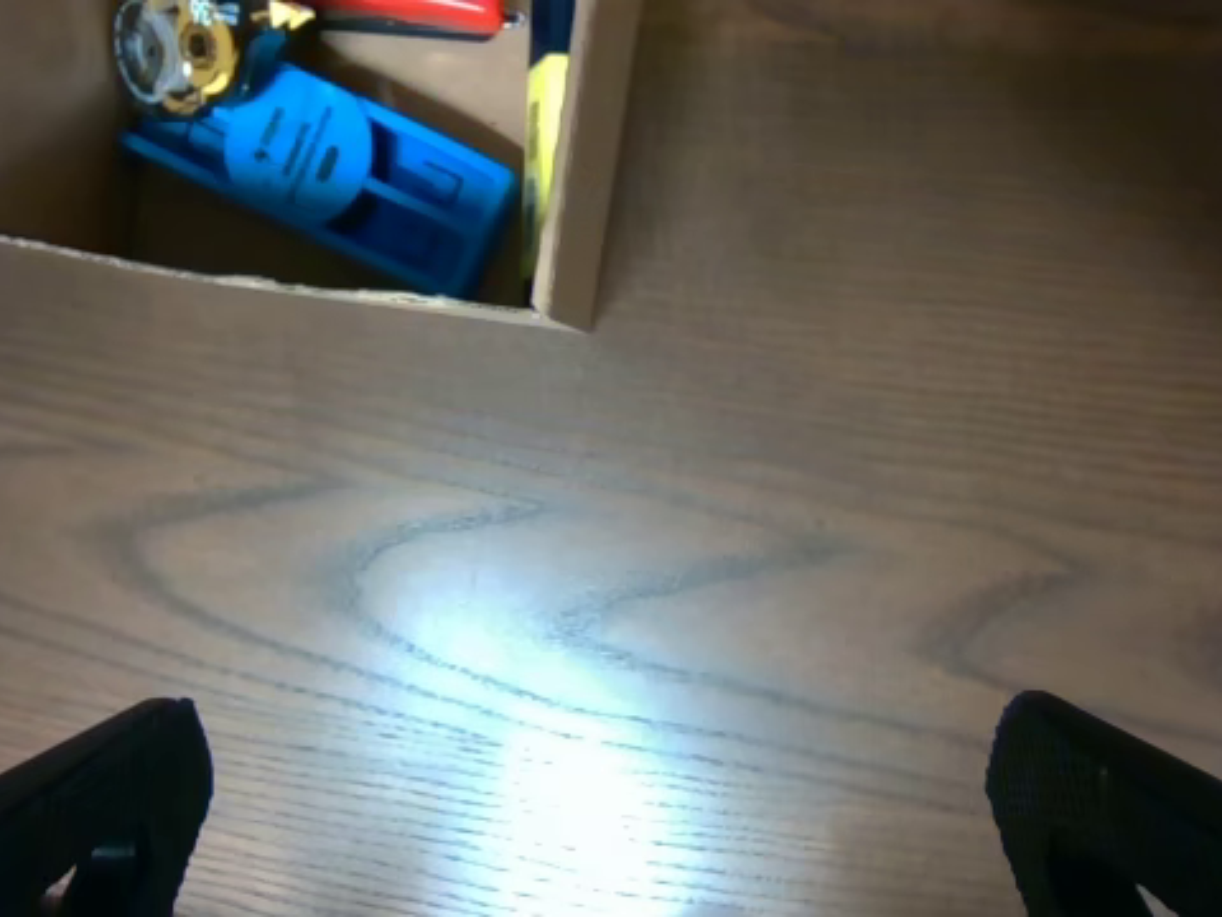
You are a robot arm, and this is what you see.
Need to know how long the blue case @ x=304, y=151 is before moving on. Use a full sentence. The longest visible dimension of the blue case @ x=304, y=151 is 10.8 centimeters.
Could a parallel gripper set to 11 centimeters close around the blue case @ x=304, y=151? yes
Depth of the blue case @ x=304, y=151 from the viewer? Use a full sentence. Measured from the camera, the blue case @ x=304, y=151 is 28.6 centimeters away.
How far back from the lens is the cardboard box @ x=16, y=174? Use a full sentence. The distance between the lens and the cardboard box @ x=16, y=174 is 26.4 centimeters.
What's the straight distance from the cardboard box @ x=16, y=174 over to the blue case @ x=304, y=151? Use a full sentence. The Euclidean distance from the cardboard box @ x=16, y=174 to the blue case @ x=304, y=151 measures 9.0 centimeters.
